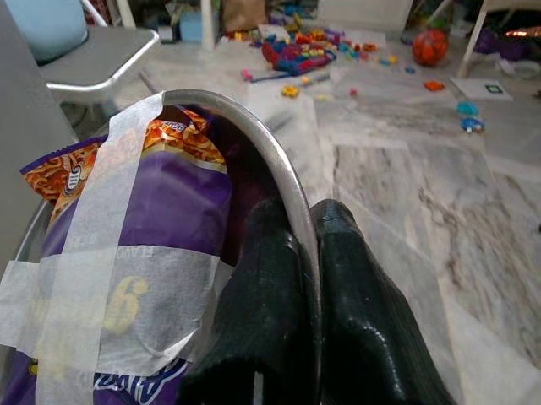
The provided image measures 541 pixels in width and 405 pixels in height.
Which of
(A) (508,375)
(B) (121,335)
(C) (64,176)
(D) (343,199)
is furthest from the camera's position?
(D) (343,199)

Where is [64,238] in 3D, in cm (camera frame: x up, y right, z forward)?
(-1.3, -7.0, 11.8)

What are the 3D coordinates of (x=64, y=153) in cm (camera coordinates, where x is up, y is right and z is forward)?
(2.1, -9.1, 15.3)

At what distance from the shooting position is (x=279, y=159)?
9.5 centimetres

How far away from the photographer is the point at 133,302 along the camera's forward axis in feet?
0.312

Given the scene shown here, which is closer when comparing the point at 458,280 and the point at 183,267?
the point at 183,267

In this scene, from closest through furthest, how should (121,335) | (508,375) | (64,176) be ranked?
(121,335), (64,176), (508,375)

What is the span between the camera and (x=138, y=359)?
9.1 centimetres

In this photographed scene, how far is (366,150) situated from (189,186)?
127.1 cm

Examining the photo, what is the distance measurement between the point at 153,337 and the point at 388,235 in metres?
1.028

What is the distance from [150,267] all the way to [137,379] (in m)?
0.029

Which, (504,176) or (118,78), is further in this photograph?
(504,176)

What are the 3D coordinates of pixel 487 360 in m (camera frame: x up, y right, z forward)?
(-0.379, 0.515, 0.814)

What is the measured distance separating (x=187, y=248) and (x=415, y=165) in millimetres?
1297

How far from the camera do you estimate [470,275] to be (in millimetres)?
966

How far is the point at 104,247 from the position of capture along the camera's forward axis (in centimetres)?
10.5

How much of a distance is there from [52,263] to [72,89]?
2.783 ft

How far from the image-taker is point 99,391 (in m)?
0.090

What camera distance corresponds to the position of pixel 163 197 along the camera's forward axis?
4.22 inches

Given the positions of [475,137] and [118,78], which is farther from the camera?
[475,137]

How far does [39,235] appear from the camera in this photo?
0.171 meters

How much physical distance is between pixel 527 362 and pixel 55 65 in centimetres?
137.2

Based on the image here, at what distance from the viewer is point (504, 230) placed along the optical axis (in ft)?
3.543
